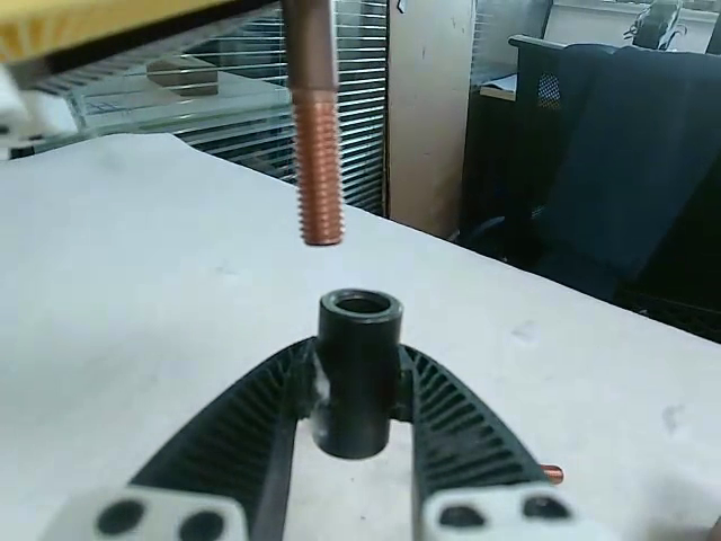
distance camera to the black sleeve at (358,365):
11.5cm.
the spot at pixel (311,215) distance from lens:
9.2cm.
extra depth of the spot at pixel (596,316) over the spot at pixel (179,452):
32.5cm.
distance camera to the spot at pixel (653,434):
30.6cm.
viewer distance to the spot at pixel (535,134):
54.7cm.
range to the spot at pixel (667,87):
40.6cm.
distance from camera to the spot at pixel (374,183):
112.3cm.
